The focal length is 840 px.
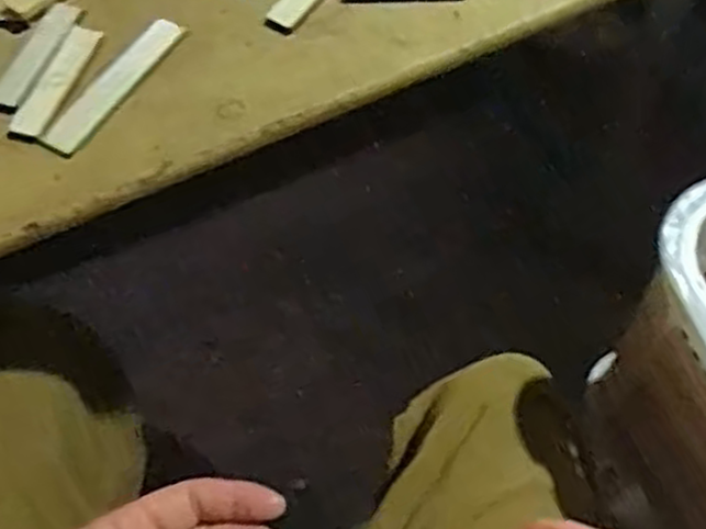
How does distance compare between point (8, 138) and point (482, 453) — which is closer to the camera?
point (8, 138)

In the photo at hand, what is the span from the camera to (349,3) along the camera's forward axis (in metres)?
0.408

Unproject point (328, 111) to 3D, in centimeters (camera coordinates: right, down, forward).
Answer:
(-1.0, -7.1, 38.7)

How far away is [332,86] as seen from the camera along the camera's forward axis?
39.0 centimetres

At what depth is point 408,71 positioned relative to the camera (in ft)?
1.279

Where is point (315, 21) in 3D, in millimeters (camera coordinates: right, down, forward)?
(-18, -119, 407)

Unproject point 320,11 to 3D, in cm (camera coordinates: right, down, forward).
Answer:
(-1.5, -12.4, 40.8)

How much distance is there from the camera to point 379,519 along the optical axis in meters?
0.551

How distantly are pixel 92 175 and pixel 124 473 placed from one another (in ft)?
0.722

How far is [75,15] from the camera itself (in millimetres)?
420

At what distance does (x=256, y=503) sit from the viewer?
429mm

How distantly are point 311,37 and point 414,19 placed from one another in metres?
0.051

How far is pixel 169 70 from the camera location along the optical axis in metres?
0.406

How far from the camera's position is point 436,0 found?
406 mm

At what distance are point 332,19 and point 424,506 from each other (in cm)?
30.6

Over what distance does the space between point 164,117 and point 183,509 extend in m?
0.190

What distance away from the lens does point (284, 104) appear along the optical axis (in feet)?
1.272
